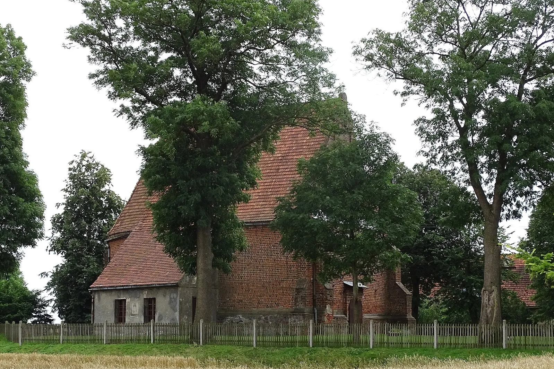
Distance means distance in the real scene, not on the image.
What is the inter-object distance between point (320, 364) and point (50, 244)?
99.9ft

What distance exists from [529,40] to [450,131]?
4973 millimetres

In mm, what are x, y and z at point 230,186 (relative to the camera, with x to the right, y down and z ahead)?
(-2169, 81, 33333)

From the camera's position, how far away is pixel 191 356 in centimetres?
2986

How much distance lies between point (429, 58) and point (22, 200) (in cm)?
2425

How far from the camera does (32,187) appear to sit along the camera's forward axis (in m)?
43.0

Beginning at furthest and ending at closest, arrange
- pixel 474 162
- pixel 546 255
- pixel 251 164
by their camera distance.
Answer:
pixel 251 164
pixel 474 162
pixel 546 255

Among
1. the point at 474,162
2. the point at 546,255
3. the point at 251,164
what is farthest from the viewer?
the point at 251,164

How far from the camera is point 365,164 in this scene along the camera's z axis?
33458 mm

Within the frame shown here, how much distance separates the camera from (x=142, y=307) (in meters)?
40.0

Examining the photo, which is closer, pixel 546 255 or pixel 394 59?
pixel 546 255

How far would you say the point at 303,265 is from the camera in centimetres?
3776

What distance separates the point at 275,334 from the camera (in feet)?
106

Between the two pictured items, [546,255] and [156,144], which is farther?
[156,144]

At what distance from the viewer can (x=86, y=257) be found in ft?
167

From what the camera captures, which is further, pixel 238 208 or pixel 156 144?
pixel 238 208

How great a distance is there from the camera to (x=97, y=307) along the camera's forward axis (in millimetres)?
42089

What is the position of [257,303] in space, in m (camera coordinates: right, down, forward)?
(-1.04, 6.39, 38.73)

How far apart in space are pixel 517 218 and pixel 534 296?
47.7ft

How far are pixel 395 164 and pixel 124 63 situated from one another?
43.5 feet

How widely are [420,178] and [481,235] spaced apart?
5722 millimetres

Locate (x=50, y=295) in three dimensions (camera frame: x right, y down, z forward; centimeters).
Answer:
(-1644, 809, 5225)

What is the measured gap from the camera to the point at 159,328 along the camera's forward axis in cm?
3491
